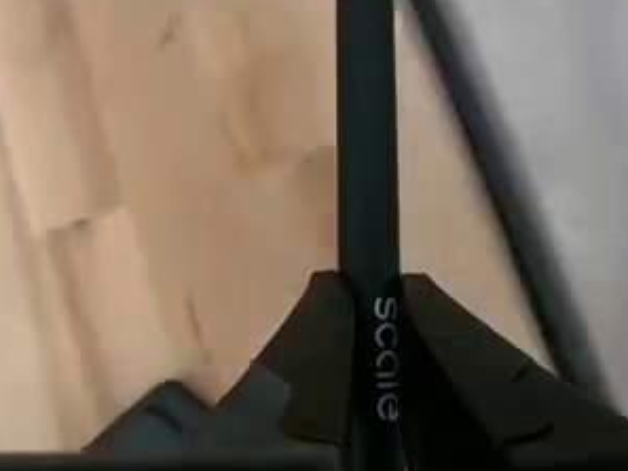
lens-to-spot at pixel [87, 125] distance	25.2 cm
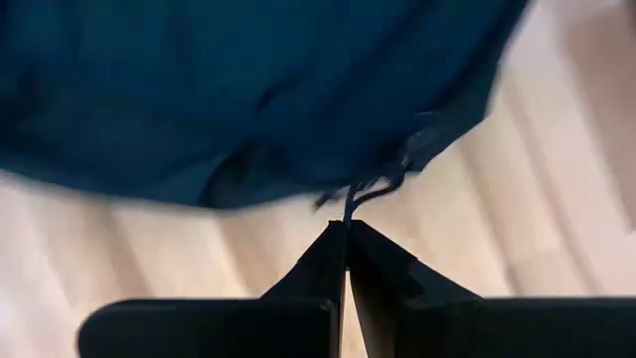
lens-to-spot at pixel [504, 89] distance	21.7 cm
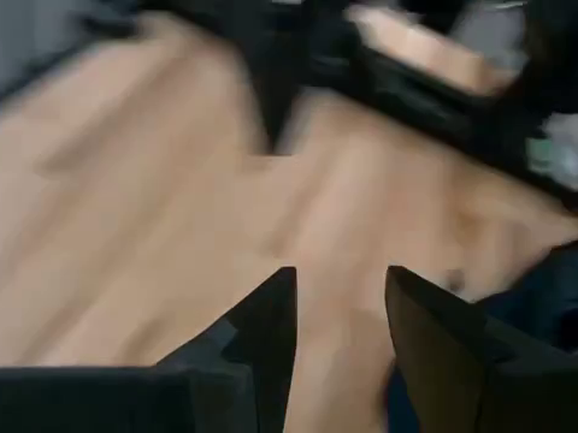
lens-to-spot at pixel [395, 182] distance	33.6 cm
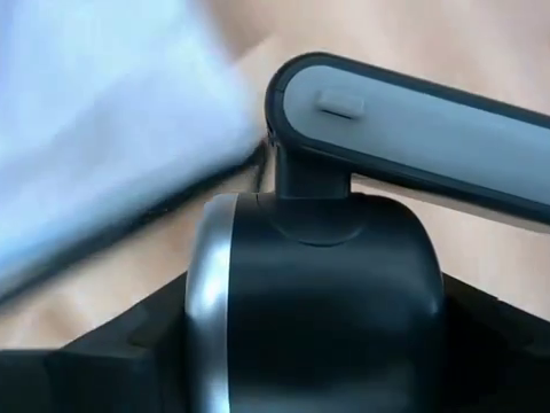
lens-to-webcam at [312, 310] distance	6.3 cm
